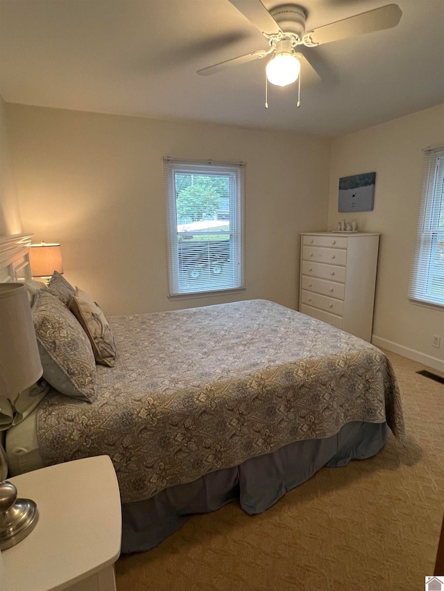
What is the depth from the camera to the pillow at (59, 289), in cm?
205.1
